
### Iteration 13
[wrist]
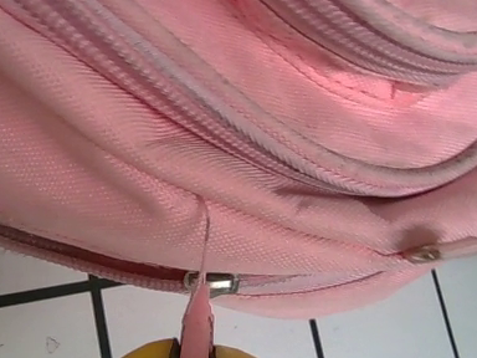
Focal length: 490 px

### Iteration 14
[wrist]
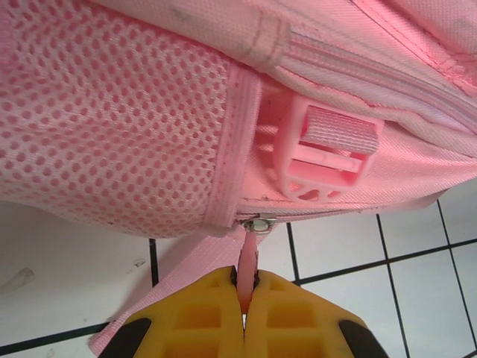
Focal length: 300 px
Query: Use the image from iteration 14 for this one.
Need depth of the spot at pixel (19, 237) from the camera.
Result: It's roughly 145 millimetres from the lens.
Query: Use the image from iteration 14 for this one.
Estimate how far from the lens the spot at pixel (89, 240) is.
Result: 159 millimetres.
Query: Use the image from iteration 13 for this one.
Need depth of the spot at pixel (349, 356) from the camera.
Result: Close to 234 millimetres.
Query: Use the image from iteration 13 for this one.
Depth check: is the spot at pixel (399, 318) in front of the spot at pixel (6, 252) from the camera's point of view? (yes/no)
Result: No
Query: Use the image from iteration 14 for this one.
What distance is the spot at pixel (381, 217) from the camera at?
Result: The depth is 267 millimetres.
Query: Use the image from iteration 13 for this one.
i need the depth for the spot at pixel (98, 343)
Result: It's roughly 165 millimetres from the lens.
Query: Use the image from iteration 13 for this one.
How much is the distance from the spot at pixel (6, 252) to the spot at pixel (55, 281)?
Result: 19 millimetres or so.
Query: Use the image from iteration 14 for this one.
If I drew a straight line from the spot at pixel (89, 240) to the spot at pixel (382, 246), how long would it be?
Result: It's about 233 millimetres.
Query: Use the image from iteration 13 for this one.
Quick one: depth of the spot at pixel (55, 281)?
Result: Depth: 162 millimetres.
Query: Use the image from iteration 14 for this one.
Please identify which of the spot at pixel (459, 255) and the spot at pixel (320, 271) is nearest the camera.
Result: The spot at pixel (320, 271) is closest.
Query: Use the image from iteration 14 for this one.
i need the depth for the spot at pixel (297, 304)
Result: Close to 71 millimetres.
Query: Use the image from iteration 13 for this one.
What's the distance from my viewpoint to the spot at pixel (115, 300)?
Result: It's roughly 173 millimetres from the lens.
